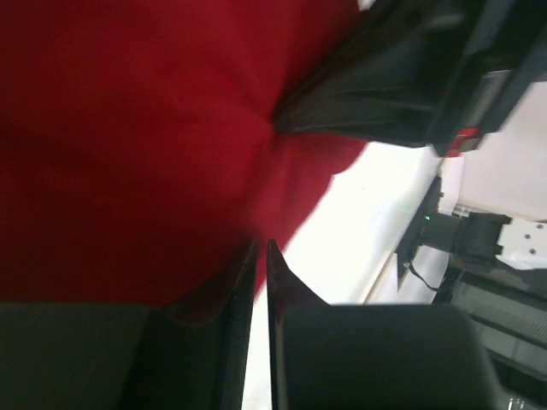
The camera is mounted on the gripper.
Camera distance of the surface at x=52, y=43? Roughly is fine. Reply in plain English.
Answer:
10 cm, roughly.
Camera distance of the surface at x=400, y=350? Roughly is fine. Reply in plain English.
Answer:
3 cm, roughly.
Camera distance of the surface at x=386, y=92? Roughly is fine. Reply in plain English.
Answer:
16 cm, roughly.
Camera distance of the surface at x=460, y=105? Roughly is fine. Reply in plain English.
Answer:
15 cm, roughly.
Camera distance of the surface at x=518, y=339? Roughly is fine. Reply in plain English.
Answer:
450 cm, roughly.
